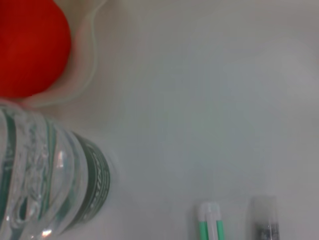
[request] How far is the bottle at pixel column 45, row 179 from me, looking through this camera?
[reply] 10.5 cm
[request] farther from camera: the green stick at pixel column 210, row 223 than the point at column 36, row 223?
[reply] yes
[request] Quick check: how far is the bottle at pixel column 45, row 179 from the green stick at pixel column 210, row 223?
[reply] 12.6 cm
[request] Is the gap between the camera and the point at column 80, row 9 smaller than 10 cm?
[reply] no
